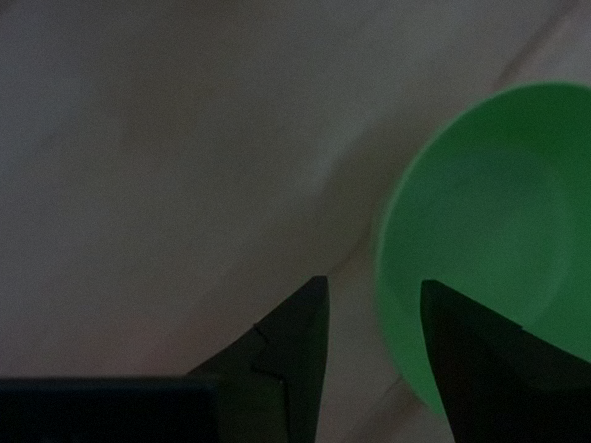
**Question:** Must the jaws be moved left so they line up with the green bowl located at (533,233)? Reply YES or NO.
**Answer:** NO

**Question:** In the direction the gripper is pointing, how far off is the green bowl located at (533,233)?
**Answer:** 70 mm

